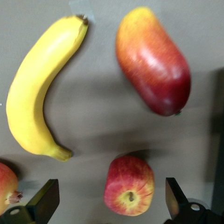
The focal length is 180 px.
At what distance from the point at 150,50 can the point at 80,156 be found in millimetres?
183

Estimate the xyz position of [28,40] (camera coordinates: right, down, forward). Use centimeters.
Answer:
(-10.2, -8.7, 22.7)

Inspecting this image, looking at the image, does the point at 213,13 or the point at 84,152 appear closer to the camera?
the point at 213,13

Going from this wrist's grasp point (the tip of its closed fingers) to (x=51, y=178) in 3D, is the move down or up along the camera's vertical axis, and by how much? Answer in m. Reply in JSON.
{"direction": "down", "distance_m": 0.040}

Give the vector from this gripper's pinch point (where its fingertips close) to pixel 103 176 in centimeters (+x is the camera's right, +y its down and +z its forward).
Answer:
(-1.4, 3.7, 11.9)

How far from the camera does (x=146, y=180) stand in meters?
0.218

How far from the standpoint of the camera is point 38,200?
0.119 m

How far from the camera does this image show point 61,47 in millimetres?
198

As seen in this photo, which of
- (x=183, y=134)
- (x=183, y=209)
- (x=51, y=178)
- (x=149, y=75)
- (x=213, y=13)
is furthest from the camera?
(x=51, y=178)

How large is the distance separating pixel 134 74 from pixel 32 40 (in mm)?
136

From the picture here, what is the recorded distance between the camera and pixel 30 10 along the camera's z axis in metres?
0.217

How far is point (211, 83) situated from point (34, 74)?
21.7cm

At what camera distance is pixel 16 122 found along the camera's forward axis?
22.2 cm

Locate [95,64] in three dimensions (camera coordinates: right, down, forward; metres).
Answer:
(-0.021, -0.060, 0.232)

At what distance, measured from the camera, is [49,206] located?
0.134 metres

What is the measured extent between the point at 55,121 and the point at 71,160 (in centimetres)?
6.5

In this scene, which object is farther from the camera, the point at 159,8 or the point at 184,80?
the point at 159,8

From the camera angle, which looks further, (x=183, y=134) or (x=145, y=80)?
(x=183, y=134)

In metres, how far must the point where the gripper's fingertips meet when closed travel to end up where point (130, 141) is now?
0.104

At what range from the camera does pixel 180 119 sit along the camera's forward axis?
0.248 metres

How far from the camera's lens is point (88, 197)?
0.297 metres

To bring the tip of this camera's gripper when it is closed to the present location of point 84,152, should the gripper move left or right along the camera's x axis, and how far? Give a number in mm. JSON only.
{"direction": "left", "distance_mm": 42}

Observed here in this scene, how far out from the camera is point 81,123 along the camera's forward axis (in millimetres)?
258

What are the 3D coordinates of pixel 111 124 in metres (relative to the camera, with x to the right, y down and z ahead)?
(0.000, 0.018, 0.256)

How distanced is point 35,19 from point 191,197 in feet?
1.120

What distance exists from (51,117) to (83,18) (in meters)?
0.136

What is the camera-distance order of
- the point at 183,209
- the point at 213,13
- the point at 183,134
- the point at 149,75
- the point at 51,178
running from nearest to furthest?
1. the point at 183,209
2. the point at 149,75
3. the point at 213,13
4. the point at 183,134
5. the point at 51,178
